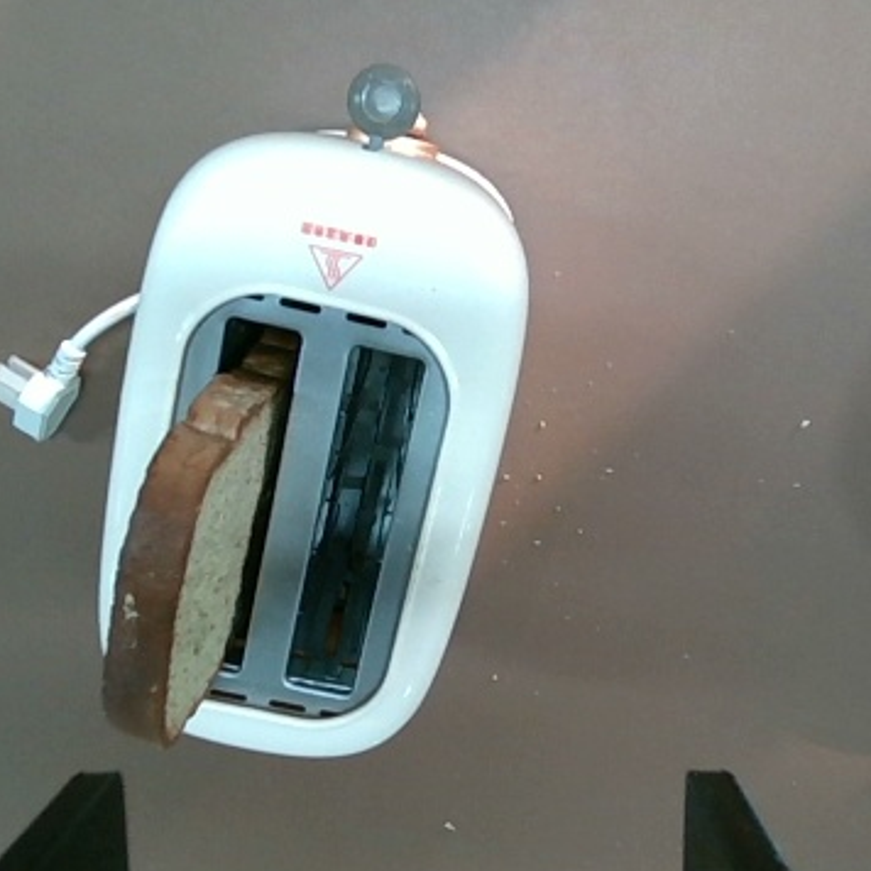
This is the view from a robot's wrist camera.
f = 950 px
(1) Camera view: the white toaster left or right of the gripper? Tell me briefly.
Solution: Right, no doubt.
(2) Estimate the distance between the camera and the white toaster. Tell me briefly.
Solution: 30.6 centimeters or so.
(3) For the tool to point directly at the white toaster, does it move up or down in the camera picture? Tell me briefly.
Solution: Go up.
